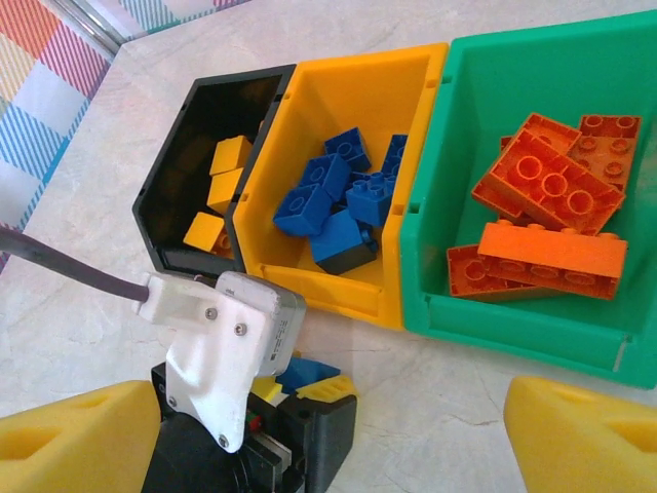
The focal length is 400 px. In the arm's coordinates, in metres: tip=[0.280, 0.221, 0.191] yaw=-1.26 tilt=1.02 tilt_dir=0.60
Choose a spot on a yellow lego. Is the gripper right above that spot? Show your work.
Yellow lego: at (231, 153)
Going straight down, the gripper lands at: (461, 439)
Gap right in the picture ≈ -0.164 m
Gap up in the picture ≈ 0.250 m
Picture right, in the arm's axes = (cos(yaw), sin(yaw)) = (cos(-1.26), sin(-1.26)) = (0.306, -0.952)
Picture up, in the arm's axes = (-sin(yaw), cos(yaw)) = (0.952, 0.306)
Move = gap right × picture right + gap up × picture up = -0.164 × (0.306, -0.952) + 0.250 × (0.952, 0.306) = (0.188, 0.233) m
Goal = tip + move = (0.280, 0.221) + (0.188, 0.233) = (0.468, 0.454) m
Distance to move = √(0.188² + 0.233²) = 0.299 m
Lined up (within 0.02 m)? 0.299 ≥ 0.02, so no
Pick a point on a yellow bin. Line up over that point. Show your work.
Yellow bin: at (380, 92)
Going straight down, the gripper lands at: (461, 439)
Gap right in the picture ≈ -0.009 m
Gap up in the picture ≈ 0.228 m
Picture right, in the arm's axes = (cos(yaw), sin(yaw)) = (cos(-1.26), sin(-1.26)) = (0.306, -0.952)
Picture up, in the arm's axes = (-sin(yaw), cos(yaw)) = (0.952, 0.306)
Move = gap right × picture right + gap up × picture up = -0.009 × (0.306, -0.952) + 0.228 × (0.952, 0.306) = (0.214, 0.078) m
Goal = tip + move = (0.280, 0.221) + (0.214, 0.078) = (0.494, 0.299) m
Distance to move = √(0.214² + 0.078²) = 0.228 m
Lined up already (within 0.02 m)? 0.228 ≥ 0.02, so no
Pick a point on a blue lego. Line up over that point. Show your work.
Blue lego: at (347, 144)
Going straight down, the gripper lands at: (461, 439)
Gap right in the picture ≈ -0.049 m
Gap up in the picture ≈ 0.218 m
Picture right, in the arm's axes = (cos(yaw), sin(yaw)) = (cos(-1.26), sin(-1.26)) = (0.306, -0.952)
Picture up, in the arm's axes = (-sin(yaw), cos(yaw)) = (0.952, 0.306)
Move = gap right × picture right + gap up × picture up = -0.049 × (0.306, -0.952) + 0.218 × (0.952, 0.306) = (0.193, 0.113) m
Goal = tip + move = (0.280, 0.221) + (0.193, 0.113) = (0.473, 0.334) m
Distance to move = √(0.193² + 0.113²) = 0.224 m
Lined up already (within 0.02 m)? 0.224 ≥ 0.02, so no
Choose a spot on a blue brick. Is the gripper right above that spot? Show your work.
Blue brick: at (330, 169)
Going straight down, the gripper lands at: (461, 439)
Gap right in the picture ≈ -0.056 m
Gap up in the picture ≈ 0.180 m
Picture right, in the arm's axes = (cos(yaw), sin(yaw)) = (cos(-1.26), sin(-1.26)) = (0.306, -0.952)
Picture up, in the arm's axes = (-sin(yaw), cos(yaw)) = (0.952, 0.306)
Move = gap right × picture right + gap up × picture up = -0.056 × (0.306, -0.952) + 0.180 × (0.952, 0.306) = (0.154, 0.108) m
Goal = tip + move = (0.280, 0.221) + (0.154, 0.108) = (0.434, 0.329) m
Distance to move = √(0.154² + 0.108²) = 0.188 m
Lined up (within 0.02 m)? 0.188 ≥ 0.02, so no
